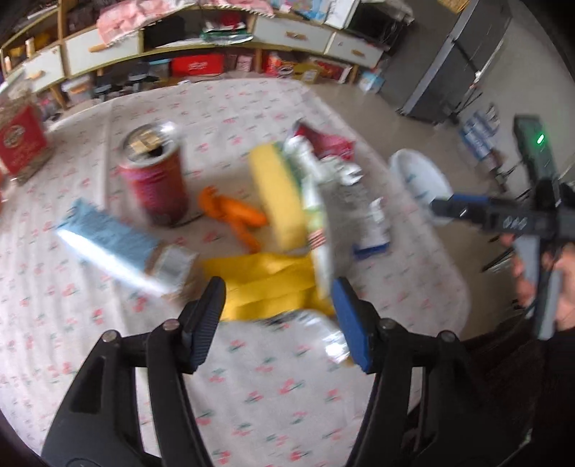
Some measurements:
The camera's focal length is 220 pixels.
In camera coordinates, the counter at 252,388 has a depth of 141 mm.
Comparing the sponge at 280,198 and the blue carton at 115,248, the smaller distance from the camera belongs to the blue carton.
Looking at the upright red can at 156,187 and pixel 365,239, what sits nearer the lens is the upright red can at 156,187.
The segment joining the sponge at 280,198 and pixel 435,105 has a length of 1988 mm.
